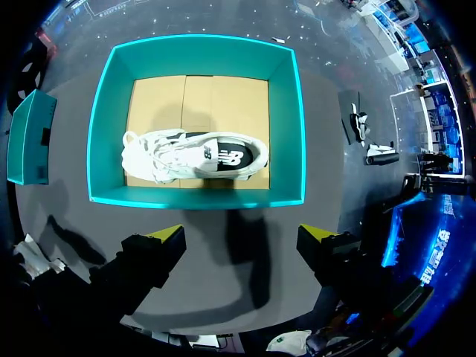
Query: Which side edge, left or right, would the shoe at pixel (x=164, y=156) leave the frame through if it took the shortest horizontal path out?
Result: Left.
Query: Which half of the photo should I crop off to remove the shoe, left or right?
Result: Left.
